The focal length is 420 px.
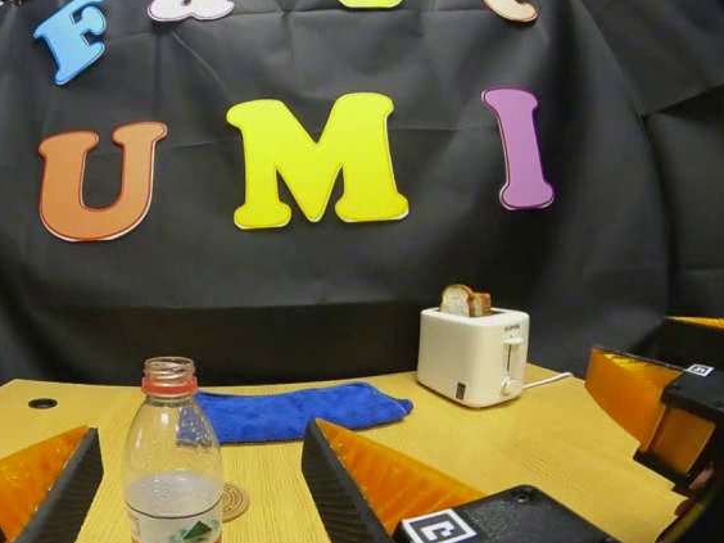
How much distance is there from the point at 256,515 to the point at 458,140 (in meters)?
0.828

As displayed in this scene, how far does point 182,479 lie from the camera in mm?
160

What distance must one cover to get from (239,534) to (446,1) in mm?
1337

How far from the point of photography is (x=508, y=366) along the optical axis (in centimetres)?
58.7

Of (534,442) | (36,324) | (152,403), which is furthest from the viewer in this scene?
(36,324)

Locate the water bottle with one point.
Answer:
(175, 493)

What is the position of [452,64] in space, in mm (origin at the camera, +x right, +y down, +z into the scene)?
(266, -547, 874)

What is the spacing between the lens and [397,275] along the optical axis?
2.585 feet

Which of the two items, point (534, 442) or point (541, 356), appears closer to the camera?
point (534, 442)

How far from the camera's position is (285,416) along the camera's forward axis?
1.708 feet

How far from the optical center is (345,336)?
782 mm

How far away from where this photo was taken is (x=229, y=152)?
0.758 metres

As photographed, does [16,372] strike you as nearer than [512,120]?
Yes

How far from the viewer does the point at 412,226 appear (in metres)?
0.803

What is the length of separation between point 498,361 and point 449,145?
506 millimetres

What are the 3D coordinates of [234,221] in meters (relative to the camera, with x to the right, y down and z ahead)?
(-0.240, -0.109, 0.747)

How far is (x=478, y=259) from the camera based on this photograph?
84.0 cm

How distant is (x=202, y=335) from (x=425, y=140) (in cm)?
64.0
